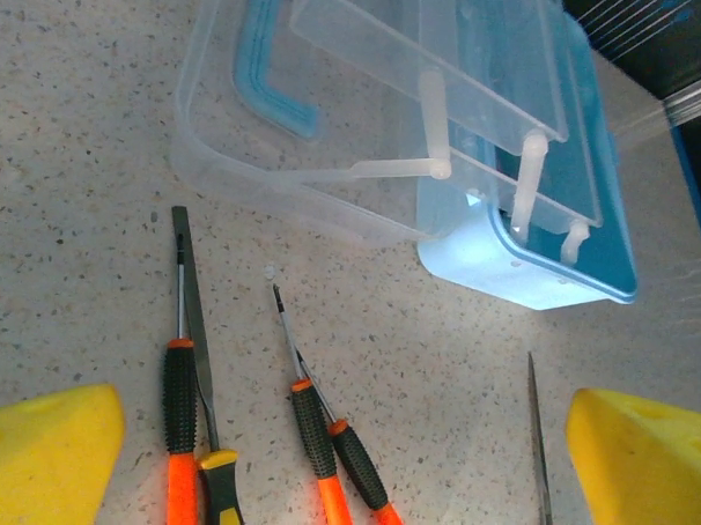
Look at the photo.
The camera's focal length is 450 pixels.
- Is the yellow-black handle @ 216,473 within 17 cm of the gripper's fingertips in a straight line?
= yep
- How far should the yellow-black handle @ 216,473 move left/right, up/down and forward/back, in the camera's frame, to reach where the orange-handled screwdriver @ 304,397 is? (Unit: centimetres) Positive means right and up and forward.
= +3.4, +2.1, +3.2
